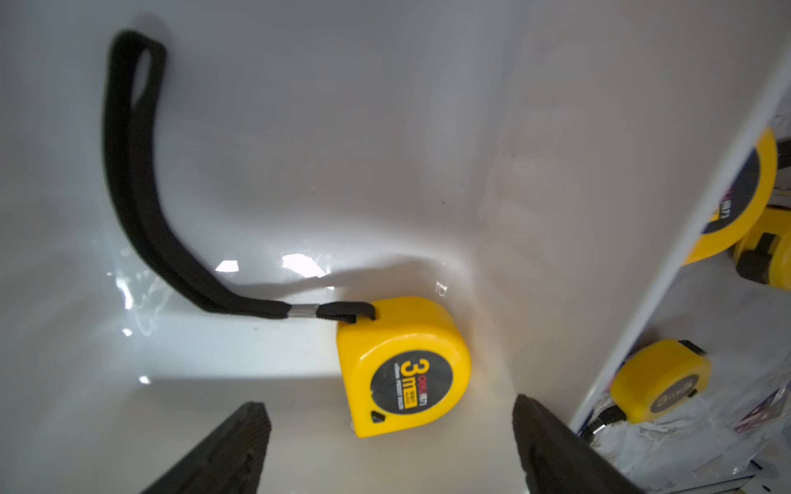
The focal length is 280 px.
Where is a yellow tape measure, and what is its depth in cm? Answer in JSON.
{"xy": [402, 354], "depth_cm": 10.6}
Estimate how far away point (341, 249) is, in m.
0.110
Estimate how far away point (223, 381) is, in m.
0.125
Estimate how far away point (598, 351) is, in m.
0.074
